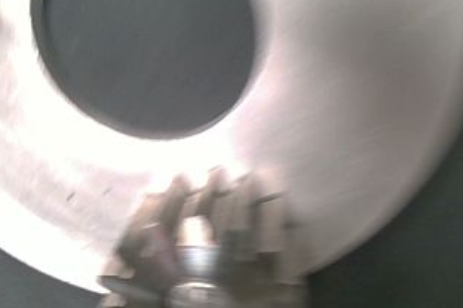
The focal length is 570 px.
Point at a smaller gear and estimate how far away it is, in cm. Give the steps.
Location: (205, 282)
Opposite edges: (106, 273), (300, 273)
Size in pixels = 300 − 106 = 194 px
Physical size ≈ 4.0 cm
Distance from the camera = focal length × physical size / size in pixels = 570 × 4.0 / 194 = 11.8 cm
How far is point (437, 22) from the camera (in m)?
0.11
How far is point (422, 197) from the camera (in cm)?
13.5
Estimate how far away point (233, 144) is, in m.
0.13
